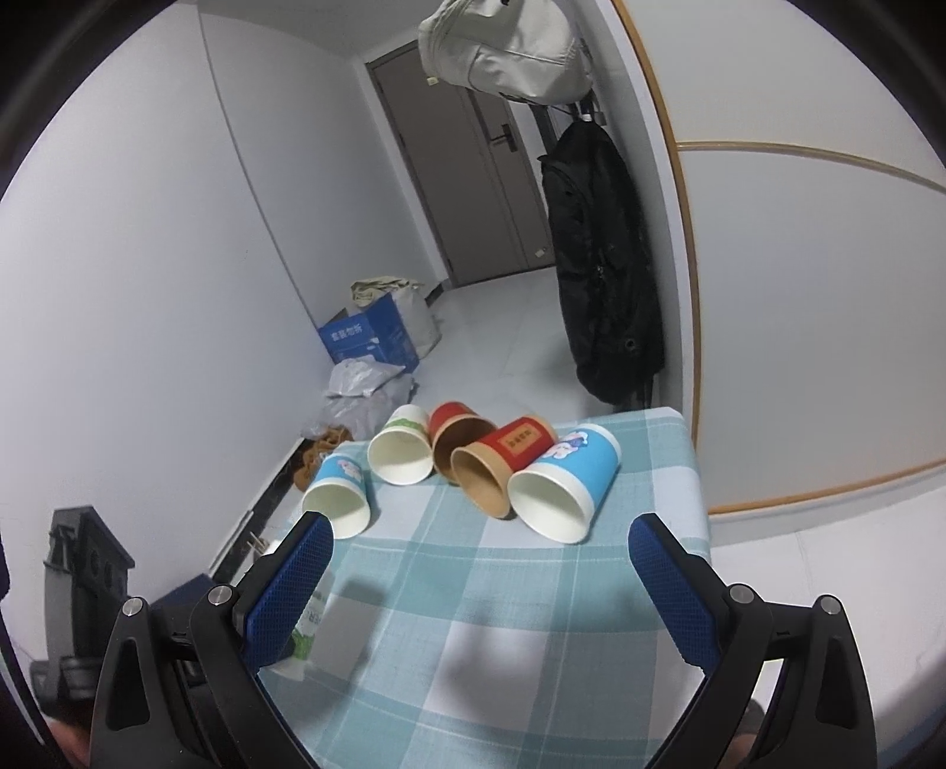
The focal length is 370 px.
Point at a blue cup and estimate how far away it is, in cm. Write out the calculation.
Position in the image: (547, 506)
Edge pixels: (537, 531), (588, 423)
Span in the image = sqrt((588 - 537)^2 + (531 - 423)^2) = 119 px
True span ≈ 9.9 cm
Distance = focal length * true span / span in the image = 370 * 9.9 / 119 = 30.8 cm
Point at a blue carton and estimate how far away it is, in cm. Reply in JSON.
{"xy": [376, 332], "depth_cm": 144.5}
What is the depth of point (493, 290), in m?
2.371
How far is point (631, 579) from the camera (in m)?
0.222
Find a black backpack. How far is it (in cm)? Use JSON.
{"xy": [596, 217], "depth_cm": 42.6}
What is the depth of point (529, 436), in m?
0.313
